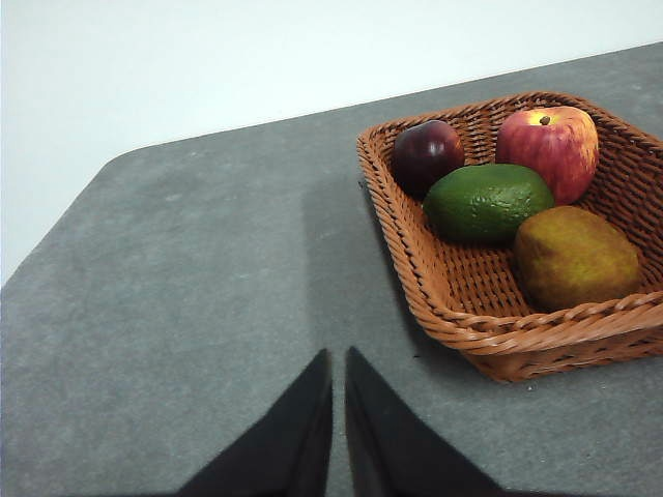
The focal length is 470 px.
Input: Width of the green fruit greater than 8 centimeters? Answer yes or no.
Output: no
Input: The red apple and the golden oval fruit: which of them is farther from the lens? Use a full sentence.
Output: Given the red apple and the golden oval fruit, the farther one from the lens is the red apple.
Input: What would a ruler say the green fruit is, lengthwise? Roughly is fine. Use a full sentence.
Output: Physically, the green fruit is about 9 centimeters in length.
Input: What is the distance between the dark plum @ (425, 154) and the golden oval fruit @ (575, 258), measured point to point? Roughly is fine. Use a full sentence.
Output: In the real scene, the dark plum and the golden oval fruit are separated by 16 centimeters, point to point.
Input: If I'm looking through this camera, how far away is the green fruit? Roughly is fine. Use a full sentence.
Output: Along the camera's viewing axis, the green fruit is 31 centimeters out.
